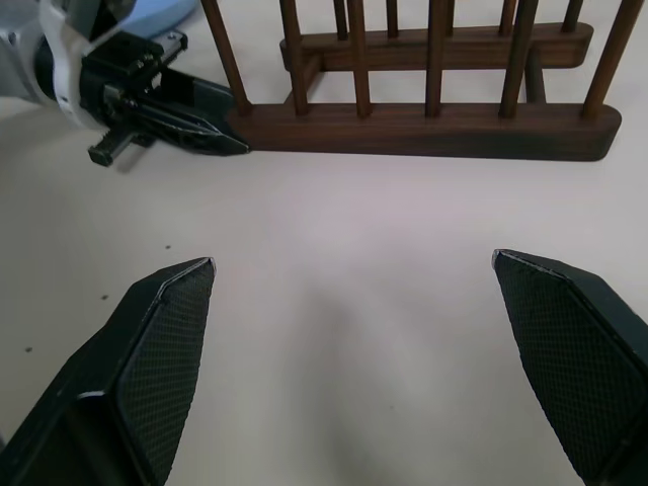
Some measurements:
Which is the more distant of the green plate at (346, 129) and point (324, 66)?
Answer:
not in this picture
How long would a straight line from the rack at (425, 126) to point (361, 109) be? A rough figure will do.
Answer:
4cm
